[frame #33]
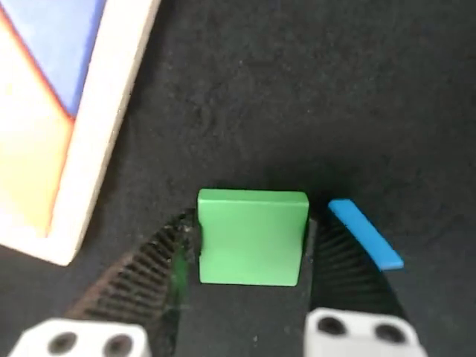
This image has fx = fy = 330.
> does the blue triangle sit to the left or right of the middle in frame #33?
left
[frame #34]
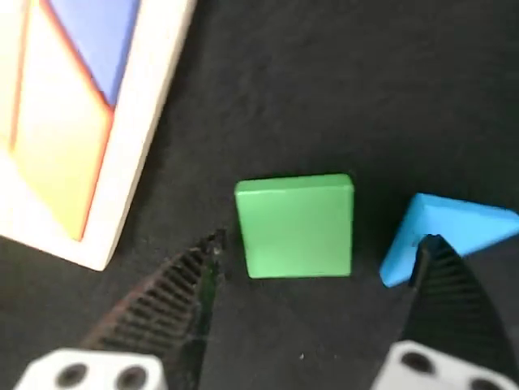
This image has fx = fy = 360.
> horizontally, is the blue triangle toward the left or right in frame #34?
right
